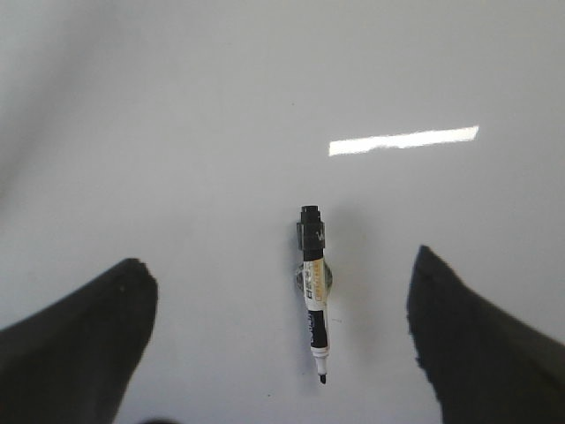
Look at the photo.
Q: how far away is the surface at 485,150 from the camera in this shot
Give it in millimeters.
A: approximately 349 mm
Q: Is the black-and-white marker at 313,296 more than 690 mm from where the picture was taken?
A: nope
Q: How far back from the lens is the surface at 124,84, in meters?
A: approximately 0.360 m
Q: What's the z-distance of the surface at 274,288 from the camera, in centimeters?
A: approximately 36.0 cm
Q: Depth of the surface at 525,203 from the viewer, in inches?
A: approximately 13.7 in
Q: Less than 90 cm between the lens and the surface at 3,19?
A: yep
